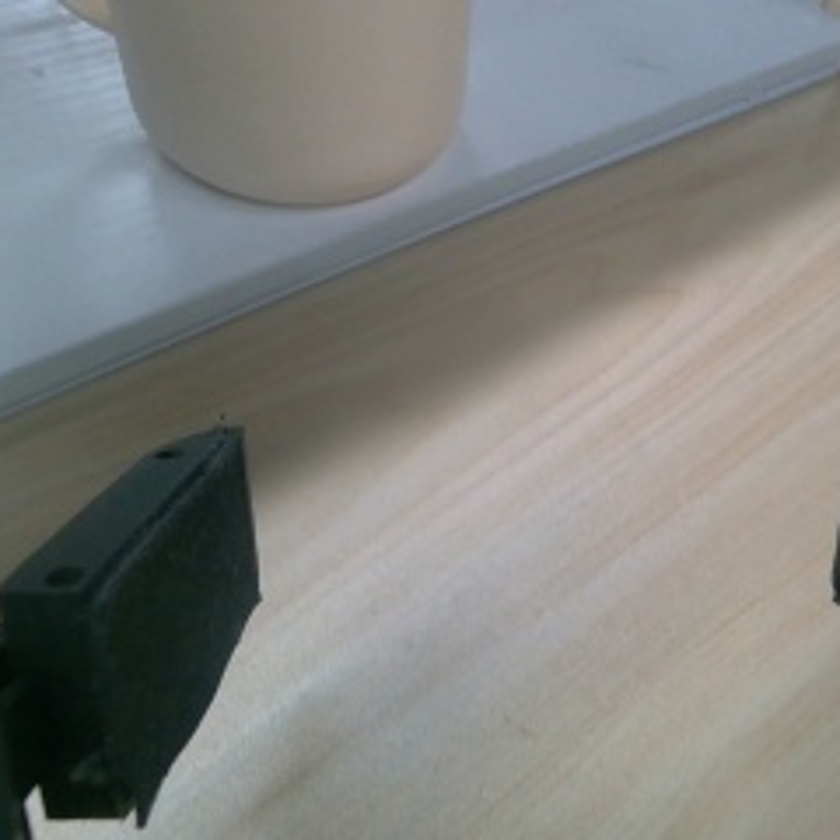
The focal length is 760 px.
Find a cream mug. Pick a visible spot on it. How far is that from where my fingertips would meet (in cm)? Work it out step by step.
Where the fingertips would meet: pixel (534, 470), depth ≈ 11.4 cm
Cream mug: pixel (295, 96), depth ≈ 16.2 cm
Ahead = object depth - fingertip depth = 16.2 - 11.4 = 4.8 cm
Right of the fingertips ≈ -4.7 cm
Down from the fingertips ≈ -7.7 cm
Straight-line distance = √(ahead² + right² + down²) = √(4.8² + (-4.7)² + (-7.7)²) = 10.2 cm
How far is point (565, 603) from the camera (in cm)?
15.6
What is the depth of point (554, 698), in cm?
14.5
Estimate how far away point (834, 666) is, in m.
0.156
